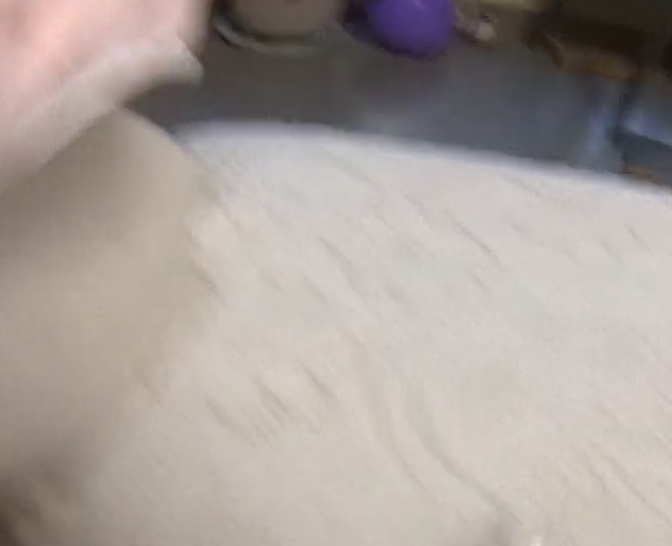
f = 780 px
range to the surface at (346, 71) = 165 centimeters
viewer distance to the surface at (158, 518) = 19 centimeters
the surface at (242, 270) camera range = 26 centimeters
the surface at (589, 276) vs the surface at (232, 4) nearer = The surface at (589, 276)
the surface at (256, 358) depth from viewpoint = 23 centimeters
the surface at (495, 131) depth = 154 centimeters
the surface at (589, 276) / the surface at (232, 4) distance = 157 centimeters
